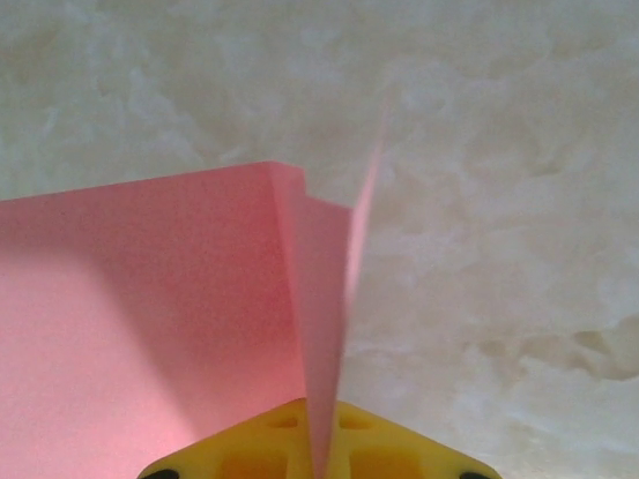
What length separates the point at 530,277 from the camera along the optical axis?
0.18 metres

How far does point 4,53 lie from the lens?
0.868 ft

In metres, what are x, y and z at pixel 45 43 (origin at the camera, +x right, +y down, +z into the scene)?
(-0.153, -0.109, 0.254)

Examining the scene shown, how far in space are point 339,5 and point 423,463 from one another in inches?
7.53

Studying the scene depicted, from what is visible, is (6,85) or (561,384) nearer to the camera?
(561,384)

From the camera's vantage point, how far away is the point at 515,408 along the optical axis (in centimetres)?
19.0

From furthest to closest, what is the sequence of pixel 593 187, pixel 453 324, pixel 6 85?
pixel 6 85
pixel 453 324
pixel 593 187

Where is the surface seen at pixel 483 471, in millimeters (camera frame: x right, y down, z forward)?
(23, 33, 63)

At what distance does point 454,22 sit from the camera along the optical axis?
0.19 m

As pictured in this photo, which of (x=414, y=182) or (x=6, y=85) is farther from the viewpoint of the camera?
(x=6, y=85)

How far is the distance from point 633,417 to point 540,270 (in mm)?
68

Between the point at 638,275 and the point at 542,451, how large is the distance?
8.2cm

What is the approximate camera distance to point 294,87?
210 millimetres

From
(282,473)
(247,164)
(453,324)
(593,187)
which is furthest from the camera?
(247,164)

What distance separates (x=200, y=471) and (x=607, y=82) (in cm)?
18.9

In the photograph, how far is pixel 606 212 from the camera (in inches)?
6.86

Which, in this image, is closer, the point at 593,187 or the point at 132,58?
the point at 593,187

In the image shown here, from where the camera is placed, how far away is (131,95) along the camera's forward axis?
0.24 m

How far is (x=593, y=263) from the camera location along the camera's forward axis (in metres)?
0.18

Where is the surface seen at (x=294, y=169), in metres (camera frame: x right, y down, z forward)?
(-0.012, -0.033, 0.213)

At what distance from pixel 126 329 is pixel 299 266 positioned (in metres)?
0.08

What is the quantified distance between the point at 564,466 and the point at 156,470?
7.33 inches

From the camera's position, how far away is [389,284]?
20.3 cm
